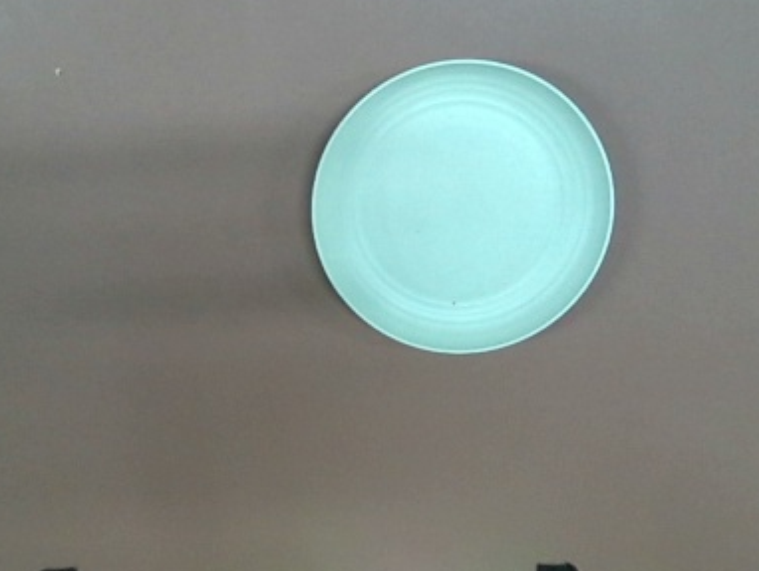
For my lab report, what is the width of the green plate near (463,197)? 22 centimetres
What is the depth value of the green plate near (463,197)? 59 centimetres
